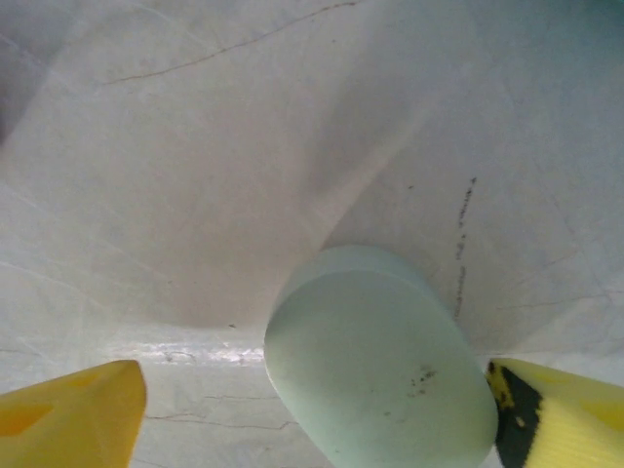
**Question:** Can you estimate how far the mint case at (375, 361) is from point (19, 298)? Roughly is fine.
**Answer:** Estimated: 10 centimeters.

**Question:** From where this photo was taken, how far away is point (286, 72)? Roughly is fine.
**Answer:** It's roughly 9 centimeters from the lens.

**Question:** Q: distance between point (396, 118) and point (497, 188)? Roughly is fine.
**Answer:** Looks like 3 centimeters.

